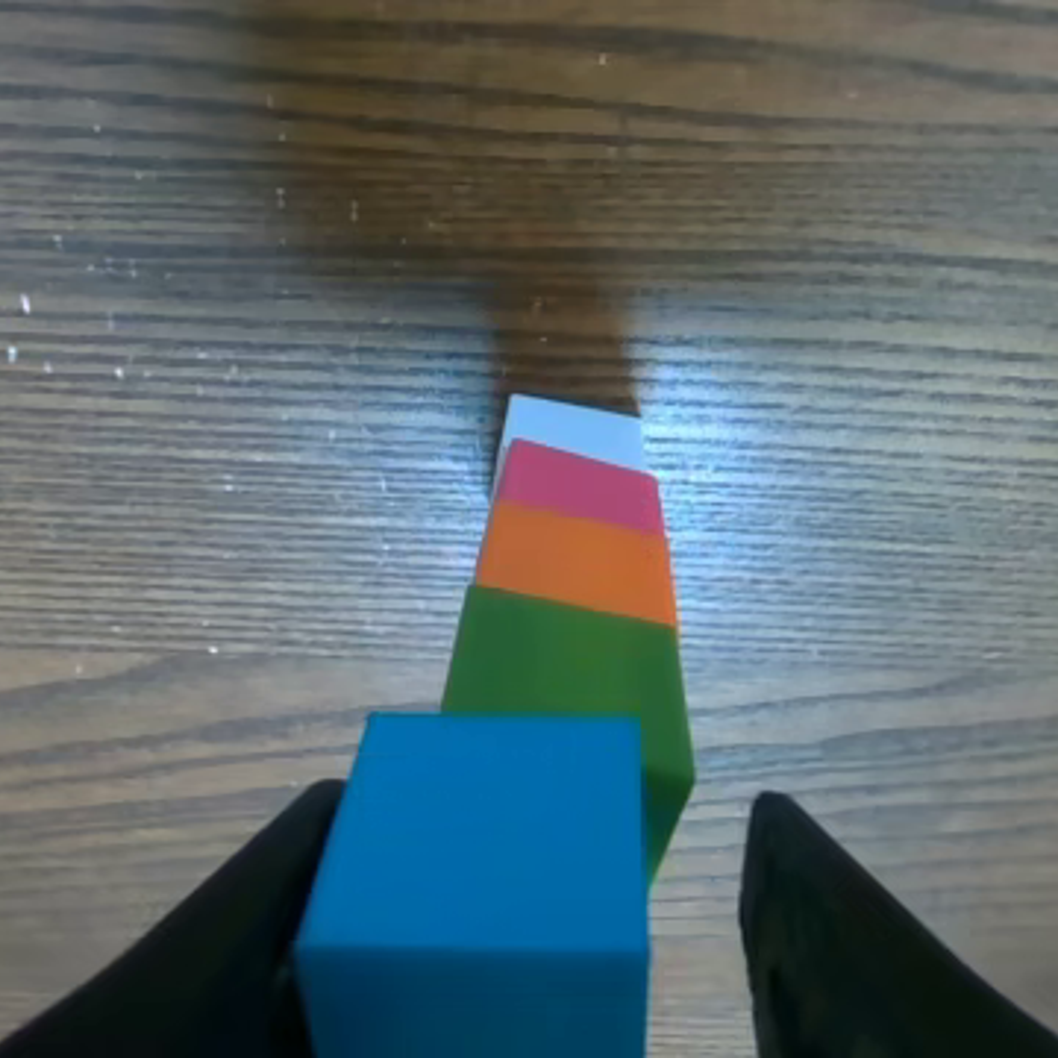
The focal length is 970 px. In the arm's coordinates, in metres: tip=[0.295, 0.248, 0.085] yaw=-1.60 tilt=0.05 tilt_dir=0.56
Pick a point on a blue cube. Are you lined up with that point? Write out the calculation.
Blue cube: at (483, 880)
Spot straight below the gripper: (566, 467)
Offset right in the image ≈ -0.004 m
Offset up in the image ≈ 0.013 m, after correcting for the viewing angle (in raw pixels, the point is below the landing spot)
Image right, in the arm's axes = (cos(yaw), sin(yaw)) = (cos(-1.60), sin(-1.60)) = (-0.029, -1.000)
Image up, in the arm's axes = (-sin(yaw), cos(yaw)) = (1.000, -0.029)
Move = offset right × image right + offset up × image up = -0.004 × (-0.029, -1.000) + 0.013 × (1.000, -0.029) = (0.013, 0.004) m
Goal = tip + move = (0.295, 0.248) + (0.013, 0.004) = (0.308, 0.252) m
Length of the move = √(0.013² + 0.004²) = 0.014 m
Lined up (within 0.02 m)? 0.014 < 0.02, so yes
